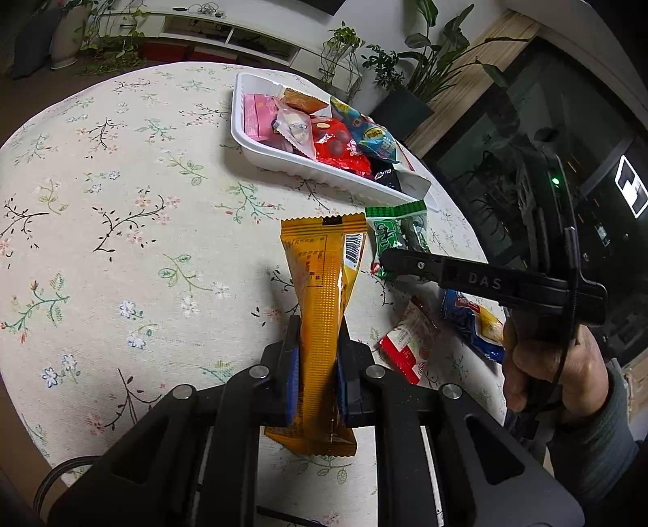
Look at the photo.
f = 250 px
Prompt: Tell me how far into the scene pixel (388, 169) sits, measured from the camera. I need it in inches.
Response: 11.1 inches.

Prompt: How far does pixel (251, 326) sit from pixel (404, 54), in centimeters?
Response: 247.2 centimeters.

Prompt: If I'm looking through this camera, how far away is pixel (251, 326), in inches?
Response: 5.0 inches.

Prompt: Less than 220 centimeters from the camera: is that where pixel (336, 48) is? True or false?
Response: True.

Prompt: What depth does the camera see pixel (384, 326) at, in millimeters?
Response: 177 millimeters.

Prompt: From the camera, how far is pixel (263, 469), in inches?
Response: 3.3 inches.

